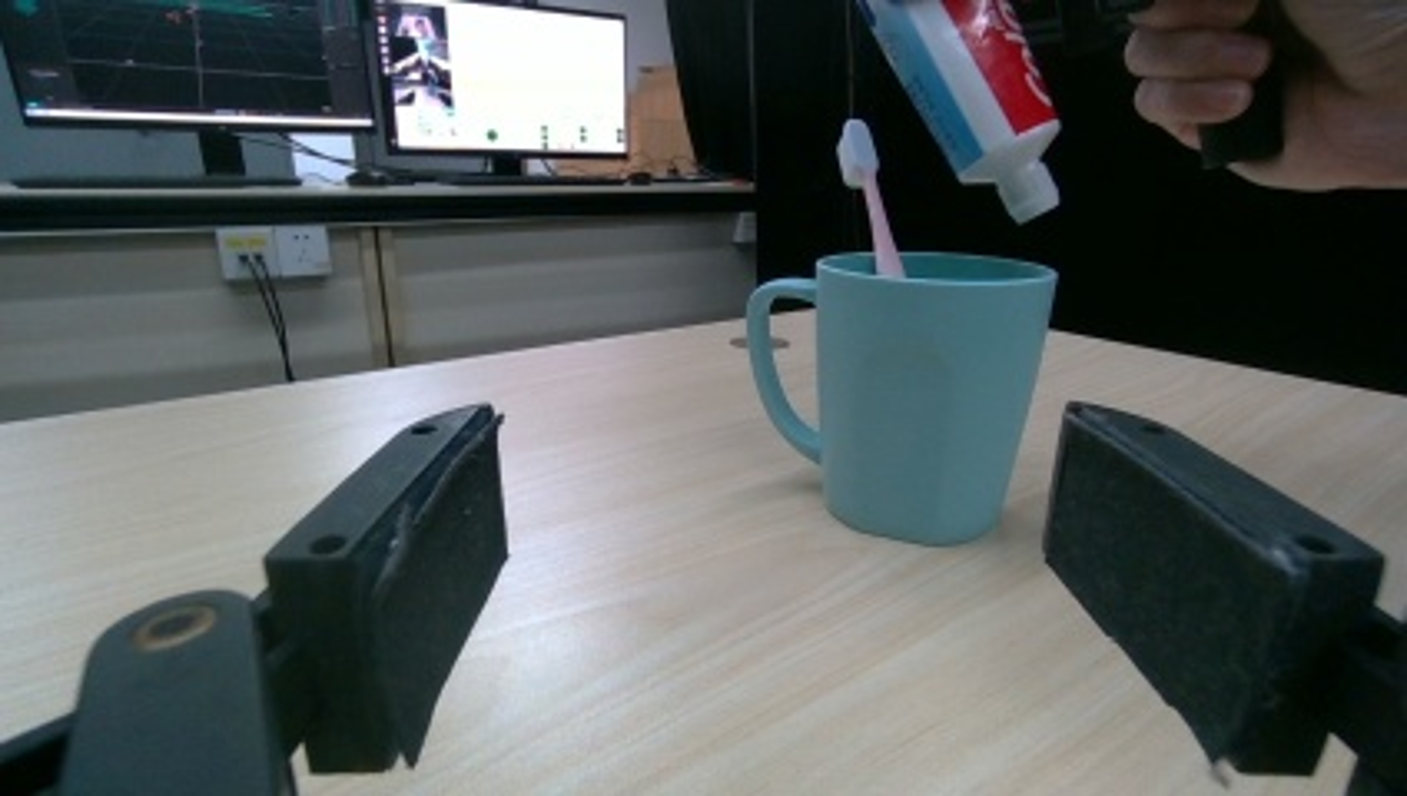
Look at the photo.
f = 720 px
Prompt: If you had to point to where the mug isn't, would you point right or left of centre?
Response: Left

Prompt: Would you be wrong to say the mug is in neither the centre nor the left of the picture?
Response: No

